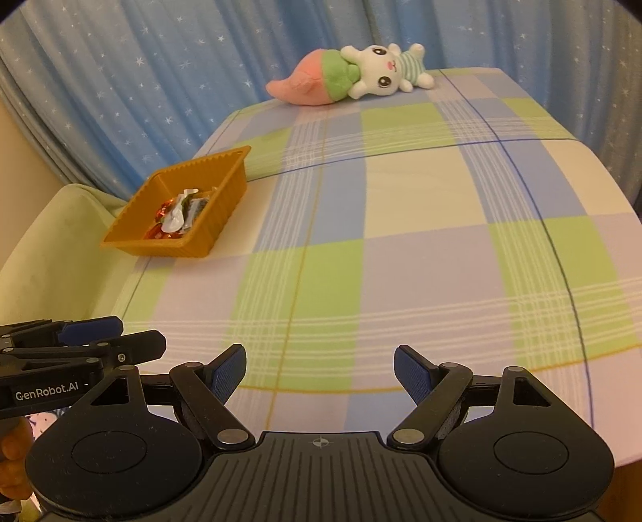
Point (343, 167) is how far from the camera, in inches? Round it. Number only. -> 17
please estimate depth for point (145, 250)
(Unit: inches) Round it. Number only. -> 17
What's the length of the vector from point (512, 245) to point (103, 297), in inches? Round it. Number only. -> 55
Camera distance of point (479, 344), in inches? Round it. Number only. -> 9
In this picture, how far from the camera is point (512, 245), in inches? Round it. Number only. -> 11
